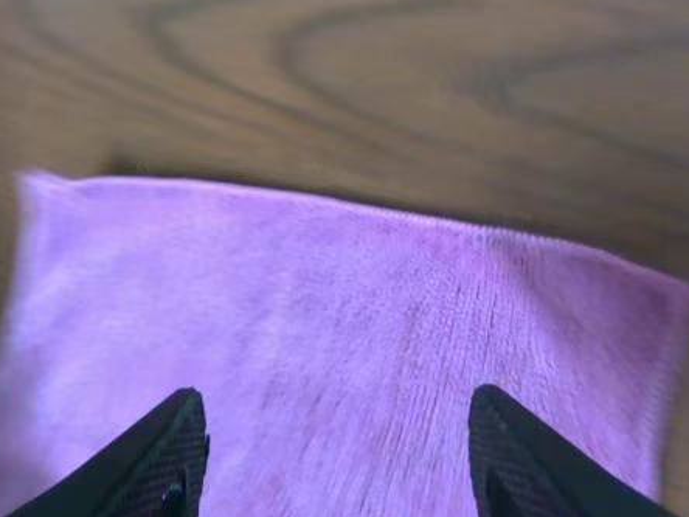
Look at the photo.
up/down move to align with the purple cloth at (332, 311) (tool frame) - down: 2.0 inches
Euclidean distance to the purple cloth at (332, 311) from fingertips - 5.2 inches
